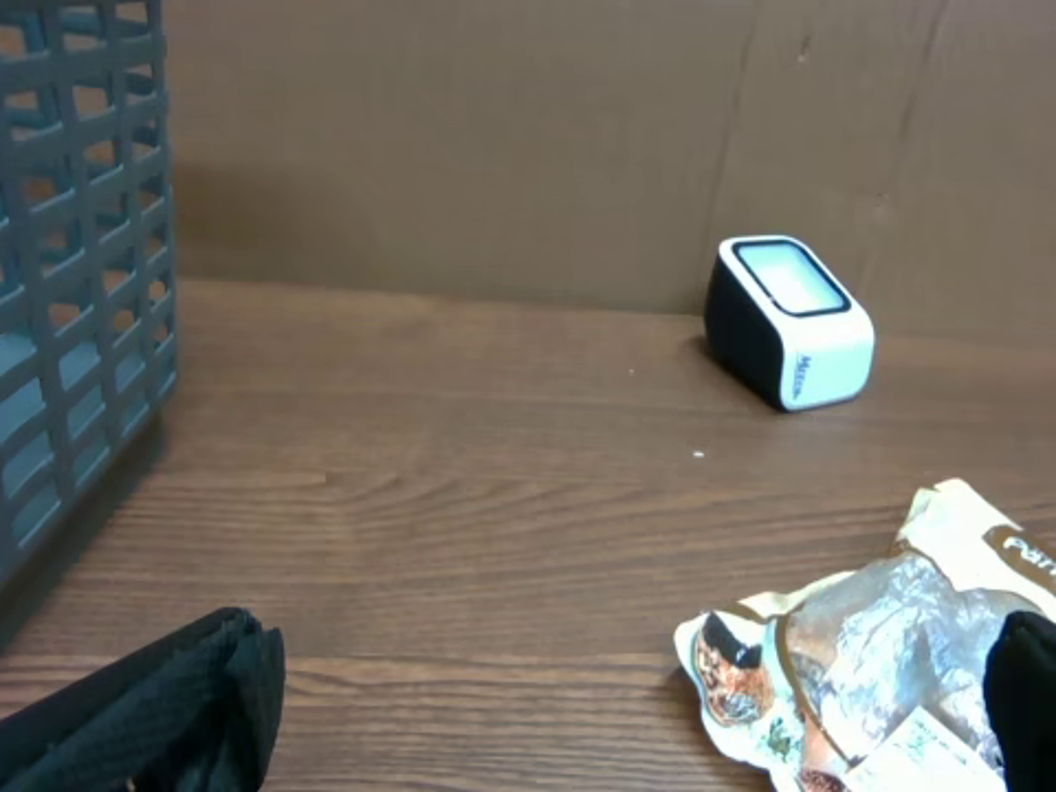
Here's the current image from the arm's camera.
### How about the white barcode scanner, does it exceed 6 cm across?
Yes

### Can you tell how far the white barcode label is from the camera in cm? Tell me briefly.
Maybe 24.9 cm.

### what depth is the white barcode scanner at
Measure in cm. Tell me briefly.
48.9 cm.

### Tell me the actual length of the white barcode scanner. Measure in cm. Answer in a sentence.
That's around 14.5 cm.

